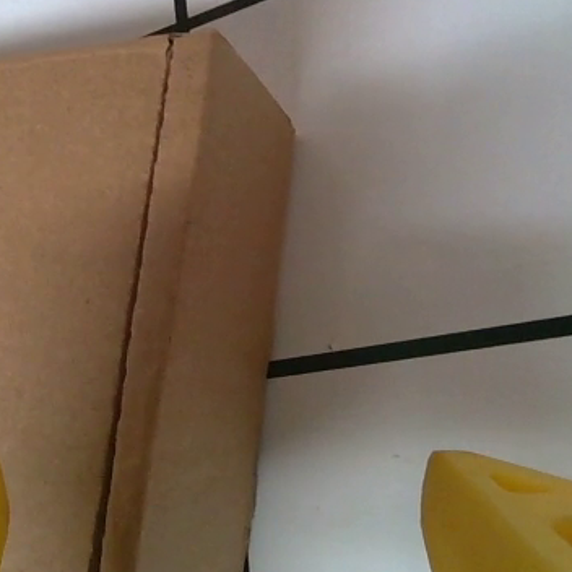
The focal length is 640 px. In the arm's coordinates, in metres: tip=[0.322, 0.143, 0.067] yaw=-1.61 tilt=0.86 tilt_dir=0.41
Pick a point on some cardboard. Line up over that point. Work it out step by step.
Cardboard: at (10, 260)
Spot straight below the gripper: (329, 471)
Offset right in the picture ~ -0.044 m
Offset up in the picture ~ 0.041 m
Picture right, in the arm's axes = (cos(yaw), sin(yaw)) = (cos(-1.61), sin(-1.61)) = (-0.039, -0.999)
Picture up, in the arm's axes = (-sin(yaw), cos(yaw)) = (0.999, -0.039)
Move = offset right * picture right + offset up * picture up = -0.044 * (-0.039, -0.999) + 0.041 * (0.999, -0.039) = (0.043, 0.042) m
Goal = tip + move = (0.322, 0.143) + (0.043, 0.042) = (0.365, 0.185) m
Distance to move = sqrt(0.043**2 + 0.042**2) = 0.060 m
Lined up already (within 0.02 m)? 0.060 >= 0.02, so no
